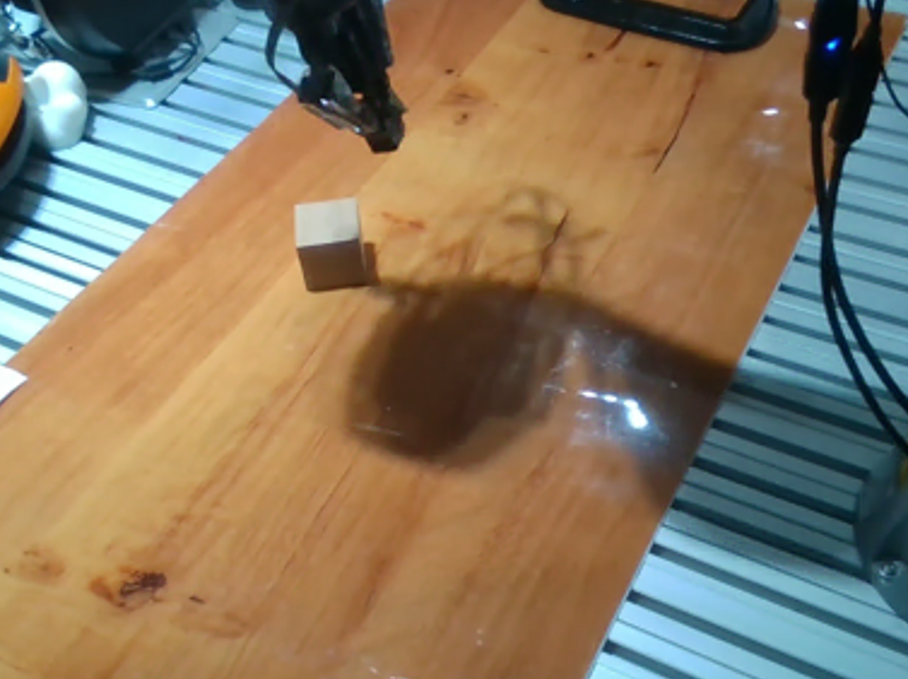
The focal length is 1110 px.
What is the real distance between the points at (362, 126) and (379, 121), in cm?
1.3
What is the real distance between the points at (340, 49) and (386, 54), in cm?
6.9
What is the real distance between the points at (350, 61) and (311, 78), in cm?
3.7
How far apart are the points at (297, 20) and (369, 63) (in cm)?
8.3
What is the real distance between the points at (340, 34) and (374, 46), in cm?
4.3
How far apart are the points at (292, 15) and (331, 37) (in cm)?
3.3
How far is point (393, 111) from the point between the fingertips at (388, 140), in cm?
2.4
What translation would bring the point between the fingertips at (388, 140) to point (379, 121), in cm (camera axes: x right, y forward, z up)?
-0.4, -3.0, 0.8
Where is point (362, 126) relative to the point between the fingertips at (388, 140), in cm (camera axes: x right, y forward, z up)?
-1.6, -3.2, 0.4
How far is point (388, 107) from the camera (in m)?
0.836
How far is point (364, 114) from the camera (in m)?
0.792
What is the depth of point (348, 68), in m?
0.777
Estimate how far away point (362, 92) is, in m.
0.796
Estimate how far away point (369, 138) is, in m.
0.829
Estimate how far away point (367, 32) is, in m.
0.793
